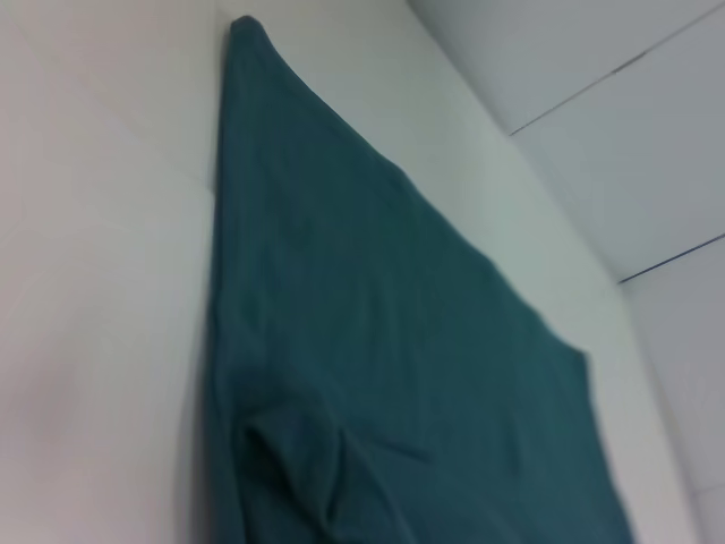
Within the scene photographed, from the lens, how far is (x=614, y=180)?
99.2cm

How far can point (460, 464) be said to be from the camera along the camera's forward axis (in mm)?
417

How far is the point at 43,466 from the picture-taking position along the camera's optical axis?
0.669ft

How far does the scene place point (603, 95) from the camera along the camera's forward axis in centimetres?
89.5

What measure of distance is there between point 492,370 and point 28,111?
0.370 metres

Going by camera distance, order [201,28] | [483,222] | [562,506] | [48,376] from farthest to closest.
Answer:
[483,222]
[562,506]
[201,28]
[48,376]

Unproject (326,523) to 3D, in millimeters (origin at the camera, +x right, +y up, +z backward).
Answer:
(-11, -101, -284)

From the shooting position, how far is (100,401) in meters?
0.230

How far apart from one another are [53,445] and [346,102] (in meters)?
0.376

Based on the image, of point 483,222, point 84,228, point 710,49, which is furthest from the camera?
point 710,49

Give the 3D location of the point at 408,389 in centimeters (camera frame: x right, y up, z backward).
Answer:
(3.1, -6.6, -40.4)

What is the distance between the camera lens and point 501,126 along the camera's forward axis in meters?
0.929

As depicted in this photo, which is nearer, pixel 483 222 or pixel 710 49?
pixel 483 222

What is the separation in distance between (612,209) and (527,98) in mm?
242

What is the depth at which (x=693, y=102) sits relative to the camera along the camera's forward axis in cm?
89.4

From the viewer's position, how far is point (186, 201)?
316 mm

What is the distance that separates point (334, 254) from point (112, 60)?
15.6cm

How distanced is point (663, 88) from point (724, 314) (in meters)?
0.344

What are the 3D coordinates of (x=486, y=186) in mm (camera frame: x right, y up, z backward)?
(141, 97, -742)

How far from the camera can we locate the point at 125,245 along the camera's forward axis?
0.892 feet

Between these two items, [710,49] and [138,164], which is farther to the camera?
[710,49]

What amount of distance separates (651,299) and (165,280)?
97.6cm

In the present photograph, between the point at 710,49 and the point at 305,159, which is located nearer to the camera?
the point at 305,159
